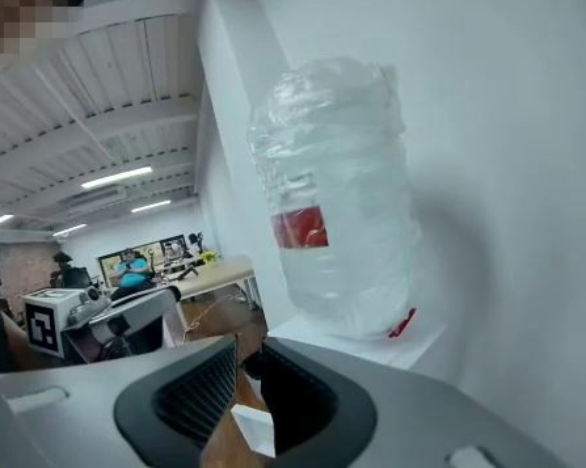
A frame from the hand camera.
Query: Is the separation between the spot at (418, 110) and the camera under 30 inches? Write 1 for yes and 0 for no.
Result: 1
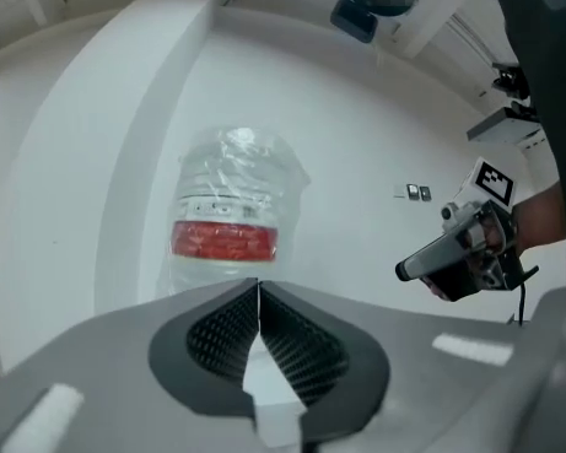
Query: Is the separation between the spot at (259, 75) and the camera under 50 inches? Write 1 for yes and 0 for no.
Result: 1
